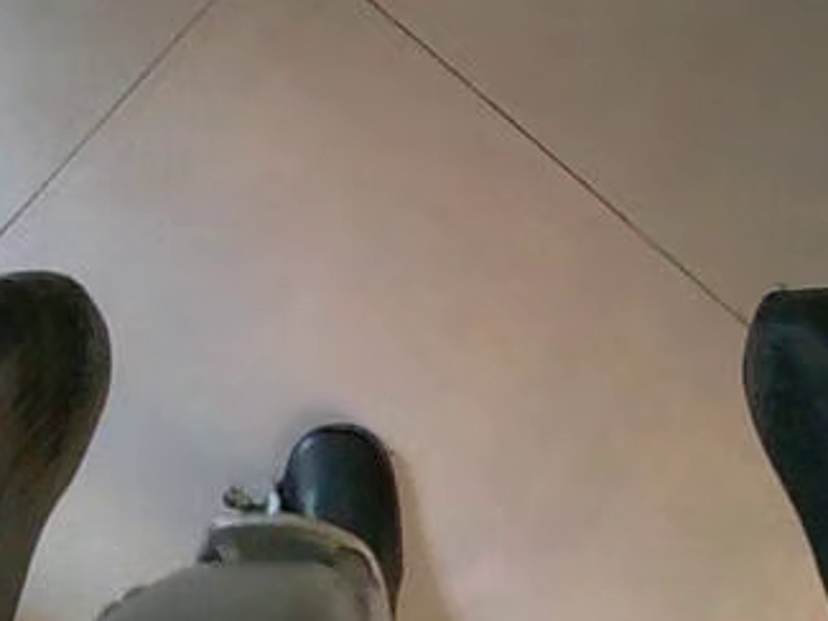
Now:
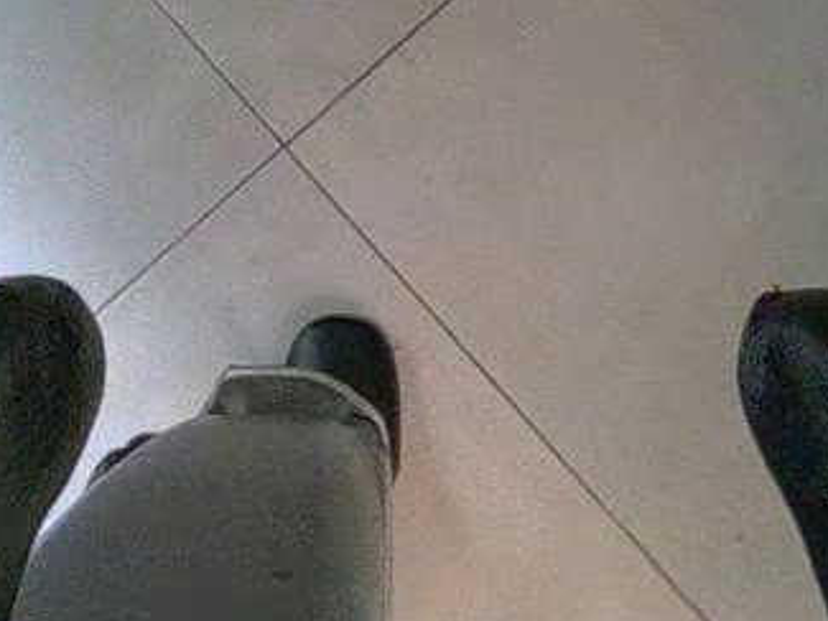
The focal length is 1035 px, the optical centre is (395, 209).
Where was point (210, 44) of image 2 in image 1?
out of view
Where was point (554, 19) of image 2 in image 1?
out of view
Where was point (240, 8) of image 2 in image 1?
out of view
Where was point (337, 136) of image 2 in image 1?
out of view
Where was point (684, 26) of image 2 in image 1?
out of view
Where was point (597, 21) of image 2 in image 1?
out of view
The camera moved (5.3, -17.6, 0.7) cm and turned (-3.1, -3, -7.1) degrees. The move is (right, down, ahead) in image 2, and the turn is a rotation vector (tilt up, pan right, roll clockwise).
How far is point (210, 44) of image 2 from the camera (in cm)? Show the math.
Same point in image 1: out of view, so can't triangulate
Depth: about 61.6 cm
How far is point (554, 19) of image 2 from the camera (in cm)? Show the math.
Same point in image 1: out of view, so can't triangulate
Depth: about 60.7 cm
